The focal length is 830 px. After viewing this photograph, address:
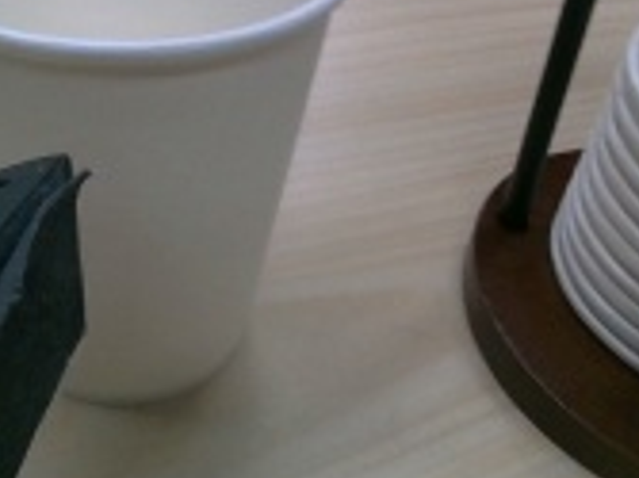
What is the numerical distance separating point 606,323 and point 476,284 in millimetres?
29

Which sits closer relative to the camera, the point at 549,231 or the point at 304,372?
the point at 304,372

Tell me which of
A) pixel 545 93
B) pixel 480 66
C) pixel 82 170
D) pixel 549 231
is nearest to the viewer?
pixel 82 170

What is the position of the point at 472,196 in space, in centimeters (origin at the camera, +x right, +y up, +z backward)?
(4.3, 1.2, -23.4)

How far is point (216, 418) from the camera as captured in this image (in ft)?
0.563

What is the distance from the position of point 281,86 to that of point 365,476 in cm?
8.3

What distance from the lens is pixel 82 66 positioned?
0.341 ft

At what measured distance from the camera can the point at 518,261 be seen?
19.9cm

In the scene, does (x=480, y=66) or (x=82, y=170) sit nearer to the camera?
(x=82, y=170)

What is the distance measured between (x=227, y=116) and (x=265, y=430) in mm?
77

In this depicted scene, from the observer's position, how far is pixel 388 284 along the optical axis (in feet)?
0.671

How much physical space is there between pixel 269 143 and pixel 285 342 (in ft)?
0.223

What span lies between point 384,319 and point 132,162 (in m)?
0.094

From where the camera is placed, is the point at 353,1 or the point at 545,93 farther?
the point at 353,1

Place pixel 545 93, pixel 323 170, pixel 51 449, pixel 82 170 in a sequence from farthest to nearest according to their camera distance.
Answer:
pixel 323 170
pixel 545 93
pixel 51 449
pixel 82 170

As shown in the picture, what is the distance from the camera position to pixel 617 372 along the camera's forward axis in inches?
7.08

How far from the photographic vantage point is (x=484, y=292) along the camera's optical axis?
0.191 m

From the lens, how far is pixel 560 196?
8.59 inches

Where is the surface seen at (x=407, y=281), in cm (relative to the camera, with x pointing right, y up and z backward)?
(2.1, -1.0, -20.7)

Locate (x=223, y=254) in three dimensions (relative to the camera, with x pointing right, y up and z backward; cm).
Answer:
(-1.7, -0.2, -14.6)

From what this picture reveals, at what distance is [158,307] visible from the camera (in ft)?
0.480

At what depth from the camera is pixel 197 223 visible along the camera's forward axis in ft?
0.439

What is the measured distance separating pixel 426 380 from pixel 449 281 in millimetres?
32
